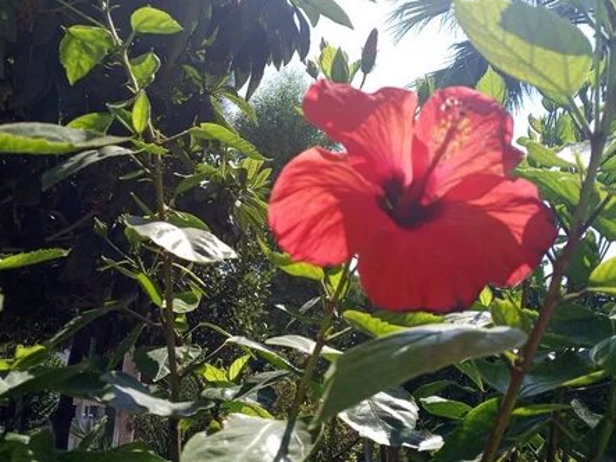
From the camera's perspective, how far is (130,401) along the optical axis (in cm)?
46

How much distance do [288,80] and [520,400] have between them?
10.6 metres

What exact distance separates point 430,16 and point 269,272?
594cm

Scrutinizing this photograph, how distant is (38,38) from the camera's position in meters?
1.69

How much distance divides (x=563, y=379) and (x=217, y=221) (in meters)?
1.39

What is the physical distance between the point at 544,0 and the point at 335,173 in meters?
8.06

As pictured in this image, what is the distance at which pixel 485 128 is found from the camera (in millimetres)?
445

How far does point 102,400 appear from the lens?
0.44 metres

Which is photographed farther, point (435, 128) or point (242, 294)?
point (242, 294)

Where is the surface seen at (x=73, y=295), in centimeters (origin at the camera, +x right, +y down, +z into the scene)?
(-65, 18, 207)

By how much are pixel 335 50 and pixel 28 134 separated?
1.23 ft

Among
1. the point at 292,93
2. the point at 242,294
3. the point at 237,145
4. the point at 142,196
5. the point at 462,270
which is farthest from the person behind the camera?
the point at 292,93

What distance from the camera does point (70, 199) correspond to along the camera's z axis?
2.10 metres

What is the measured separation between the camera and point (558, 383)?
1.58 ft

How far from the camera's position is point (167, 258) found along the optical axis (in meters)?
0.64

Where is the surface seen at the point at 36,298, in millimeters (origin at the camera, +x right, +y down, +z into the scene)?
(-871, 216, 2384)

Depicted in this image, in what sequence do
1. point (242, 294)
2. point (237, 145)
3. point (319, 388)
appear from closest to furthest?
point (319, 388)
point (237, 145)
point (242, 294)

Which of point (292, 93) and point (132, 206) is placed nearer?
point (132, 206)

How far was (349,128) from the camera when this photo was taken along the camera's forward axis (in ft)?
1.41

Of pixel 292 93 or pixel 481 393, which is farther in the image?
pixel 292 93

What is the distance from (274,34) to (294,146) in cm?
742

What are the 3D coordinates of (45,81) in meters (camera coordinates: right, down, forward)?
(-0.63, -0.36, 1.77)

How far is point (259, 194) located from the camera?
166 cm
